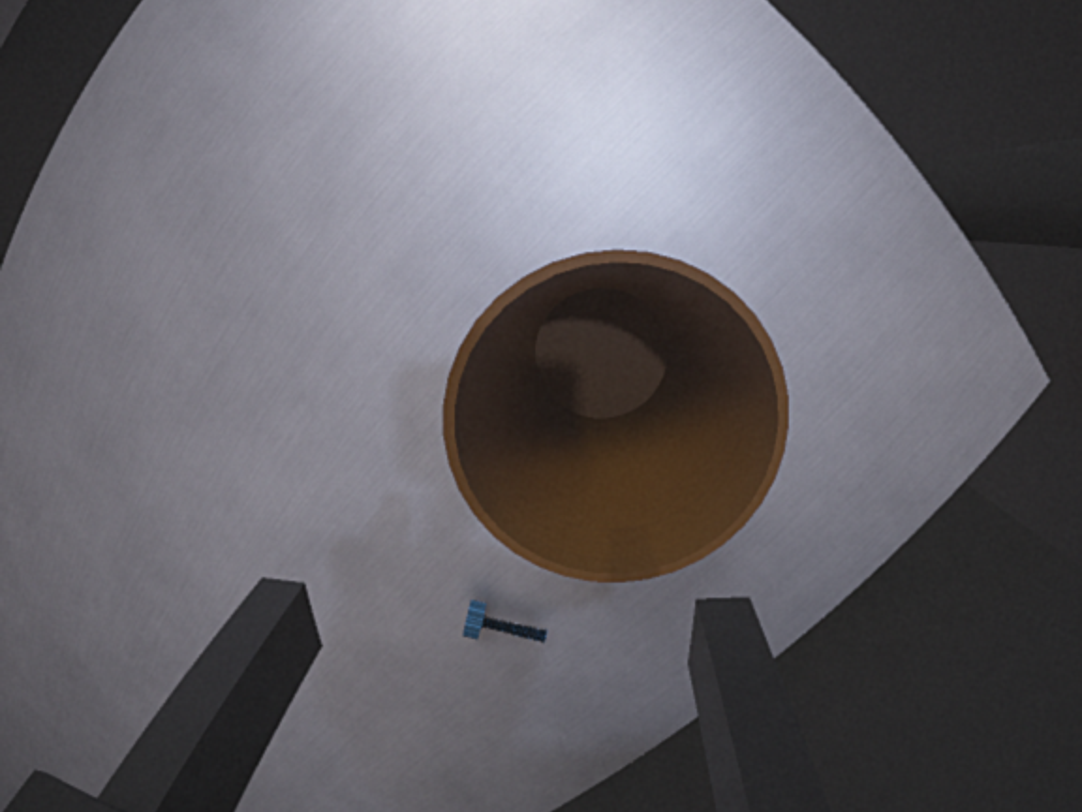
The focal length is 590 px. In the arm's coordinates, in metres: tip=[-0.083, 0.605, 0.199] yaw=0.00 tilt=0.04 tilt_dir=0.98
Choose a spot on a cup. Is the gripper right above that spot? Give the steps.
Cup: pixel (615, 416)
Going straight down, the gripper lands at: (542, 397)
Error right in the image ~ 0.031 m
Error up in the image ~ -0.011 m
Image right, in the arm's axes = (cos(yaw), sin(yaw)) = (cos(0.00), sin(0.00)) = (1.000, 0.000)
Image up, in the arm's axes = (-sin(yaw), cos(yaw)) = (0.000, 1.000)
Move = error right * image right + error up * image up = 0.031 * (1.000, 0.000) + (-0.011) * (0.000, 1.000) = (0.031, -0.011) m
New position = tip + move = (-0.083, 0.605) + (0.031, -0.011) = (-0.052, 0.594) m
Length of the move = sqrt(0.031**2 + (-0.011)**2) = 0.033 m
Lined up (within 0.02 m)? 0.033 >= 0.02, so no
